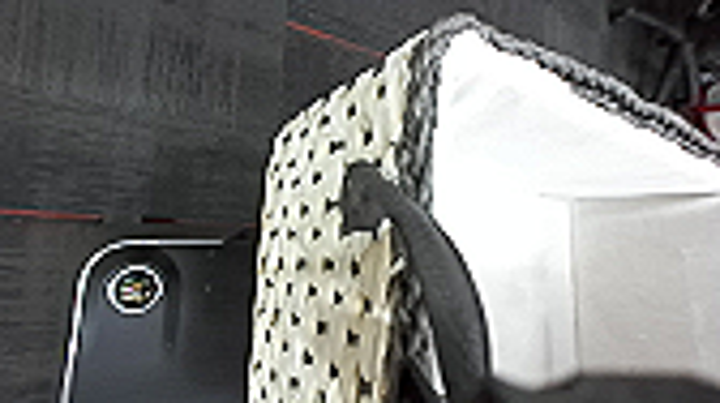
Depth of point 139,169 from the viewer?
Roughly 67.6cm from the viewpoint.
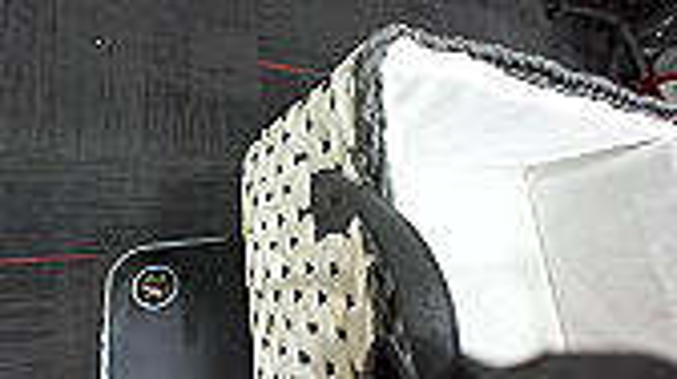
Depth of point 235,215 from the viewer?
Roughly 78.7cm from the viewpoint.
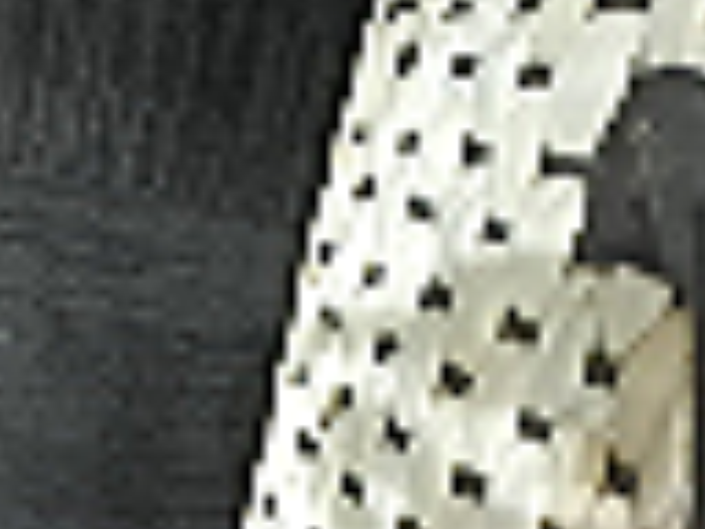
Depth of point 104,380 from the viewer?
Roughly 42.7cm from the viewpoint.
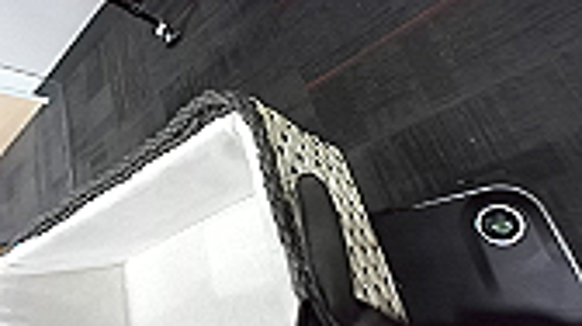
Depth of point 580,57 from the viewer?
Roughly 58.9cm from the viewpoint.
